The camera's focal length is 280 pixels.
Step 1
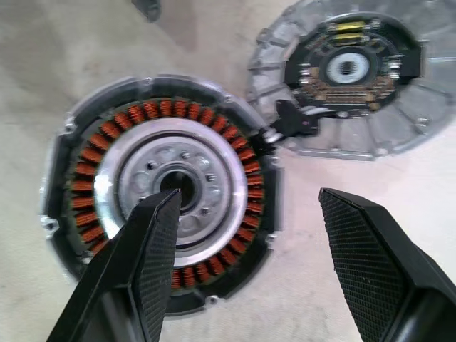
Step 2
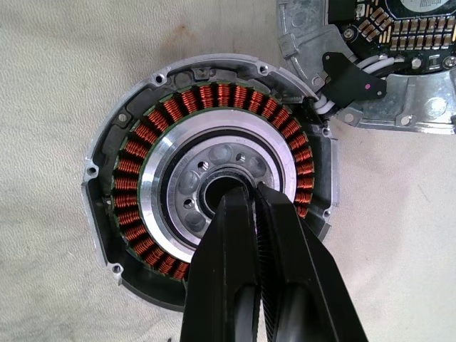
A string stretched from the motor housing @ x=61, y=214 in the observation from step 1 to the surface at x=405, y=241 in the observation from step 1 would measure 110 mm.
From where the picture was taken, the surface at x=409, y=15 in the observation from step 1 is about 116 mm away.
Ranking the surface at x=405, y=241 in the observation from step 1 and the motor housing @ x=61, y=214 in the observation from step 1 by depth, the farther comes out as the motor housing @ x=61, y=214 in the observation from step 1.
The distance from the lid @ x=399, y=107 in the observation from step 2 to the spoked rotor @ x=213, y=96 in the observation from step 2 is 66 mm.
